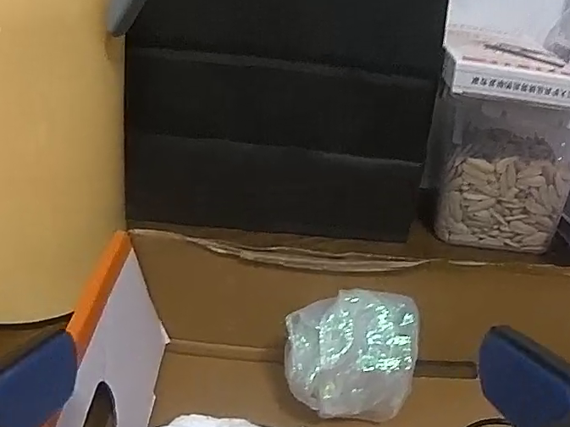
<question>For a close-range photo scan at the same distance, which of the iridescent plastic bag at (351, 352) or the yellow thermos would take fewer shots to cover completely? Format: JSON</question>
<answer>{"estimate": "the iridescent plastic bag"}</answer>
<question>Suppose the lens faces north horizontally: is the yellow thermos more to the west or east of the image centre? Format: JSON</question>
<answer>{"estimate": "west"}</answer>
